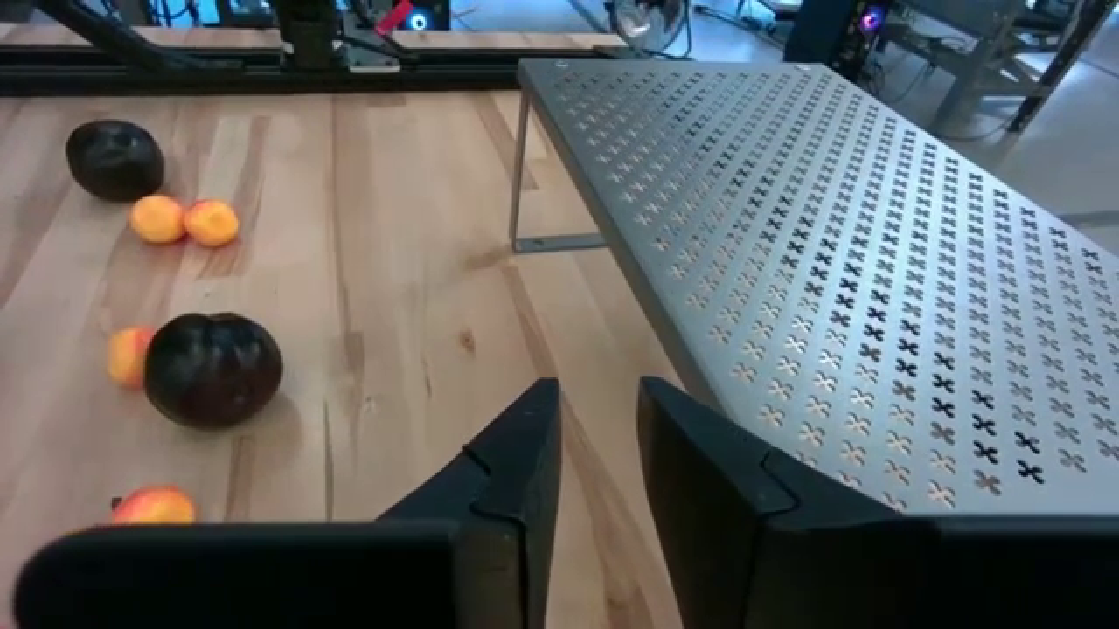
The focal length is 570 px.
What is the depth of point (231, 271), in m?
0.378
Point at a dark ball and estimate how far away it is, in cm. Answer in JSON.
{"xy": [114, 156], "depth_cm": 39.6}
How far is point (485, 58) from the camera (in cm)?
65.6
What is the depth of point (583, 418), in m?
0.323
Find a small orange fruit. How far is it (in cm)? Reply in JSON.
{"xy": [212, 221], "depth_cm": 38.2}
